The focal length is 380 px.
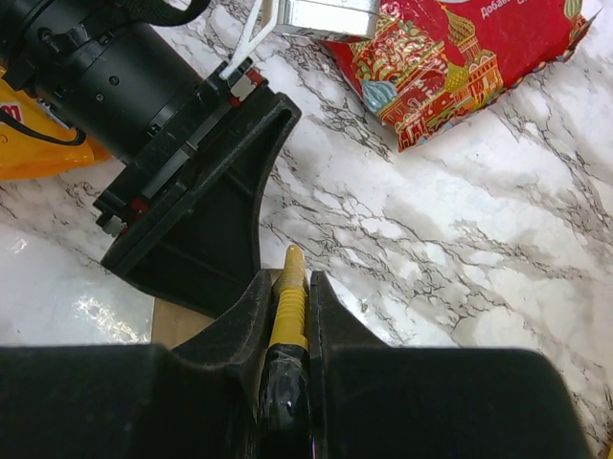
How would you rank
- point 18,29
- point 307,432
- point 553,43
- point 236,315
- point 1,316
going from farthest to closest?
point 553,43 → point 1,316 → point 18,29 → point 236,315 → point 307,432

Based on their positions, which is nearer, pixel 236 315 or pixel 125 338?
pixel 236 315

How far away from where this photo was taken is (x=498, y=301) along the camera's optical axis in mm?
302

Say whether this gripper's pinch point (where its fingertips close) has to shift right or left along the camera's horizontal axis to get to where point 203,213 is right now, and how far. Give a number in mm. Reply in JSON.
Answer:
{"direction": "left", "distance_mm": 39}

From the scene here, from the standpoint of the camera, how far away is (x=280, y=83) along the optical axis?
0.299 metres

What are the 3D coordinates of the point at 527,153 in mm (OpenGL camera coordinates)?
(190, 68, -324)

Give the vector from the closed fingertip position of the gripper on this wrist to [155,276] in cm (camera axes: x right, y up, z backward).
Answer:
(-6.2, -0.1, -1.7)

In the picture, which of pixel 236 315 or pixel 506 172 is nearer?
pixel 236 315

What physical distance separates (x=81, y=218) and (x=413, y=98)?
253 millimetres

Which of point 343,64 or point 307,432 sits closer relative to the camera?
point 307,432

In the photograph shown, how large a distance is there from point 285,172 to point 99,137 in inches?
5.75

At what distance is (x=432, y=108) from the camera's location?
0.270 metres

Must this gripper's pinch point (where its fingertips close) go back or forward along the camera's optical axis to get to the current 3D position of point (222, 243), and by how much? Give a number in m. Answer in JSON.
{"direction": "forward", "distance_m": 0.022}

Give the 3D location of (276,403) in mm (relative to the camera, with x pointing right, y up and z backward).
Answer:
(-7, -35, -75)

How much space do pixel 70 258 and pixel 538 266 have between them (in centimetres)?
36.2

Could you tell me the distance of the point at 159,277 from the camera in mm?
167

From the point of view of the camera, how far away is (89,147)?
24.0 centimetres

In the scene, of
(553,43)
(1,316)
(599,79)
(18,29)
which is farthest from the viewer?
(599,79)

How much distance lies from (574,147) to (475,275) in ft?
0.506

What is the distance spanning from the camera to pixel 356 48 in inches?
10.92

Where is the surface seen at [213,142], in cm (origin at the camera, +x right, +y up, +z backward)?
(-4.0, 3.7, -15.7)

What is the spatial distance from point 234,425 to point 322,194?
24.0 centimetres

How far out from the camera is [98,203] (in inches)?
6.19

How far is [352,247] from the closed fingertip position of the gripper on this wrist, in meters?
0.147

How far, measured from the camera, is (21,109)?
20.8 centimetres

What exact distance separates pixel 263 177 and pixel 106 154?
165 millimetres

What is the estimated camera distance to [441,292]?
29.6 centimetres
